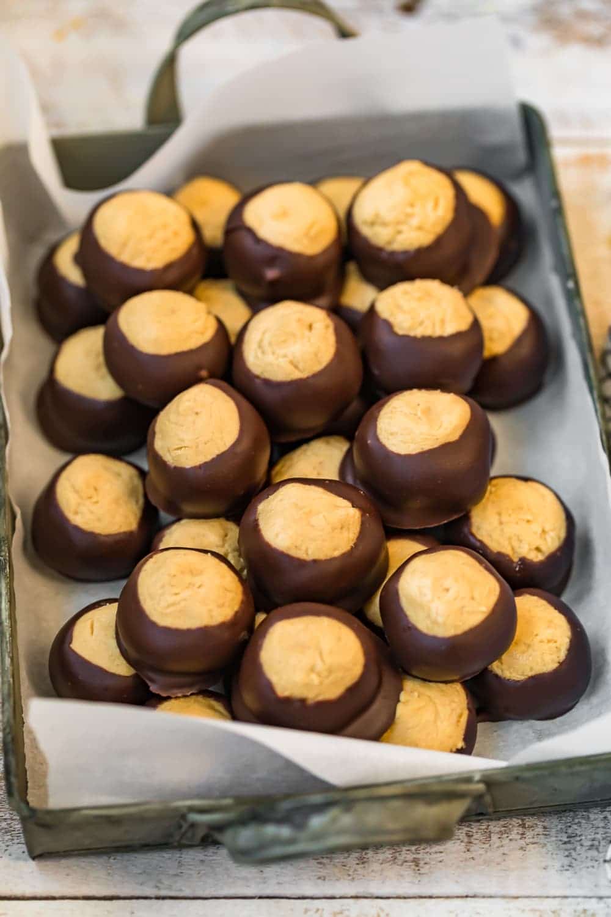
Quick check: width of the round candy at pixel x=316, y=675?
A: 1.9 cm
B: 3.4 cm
B

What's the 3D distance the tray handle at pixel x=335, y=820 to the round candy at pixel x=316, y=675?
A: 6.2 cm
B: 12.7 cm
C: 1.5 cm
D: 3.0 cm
D

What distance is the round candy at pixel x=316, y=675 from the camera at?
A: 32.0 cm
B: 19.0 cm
A

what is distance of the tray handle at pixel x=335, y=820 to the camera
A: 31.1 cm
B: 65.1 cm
A

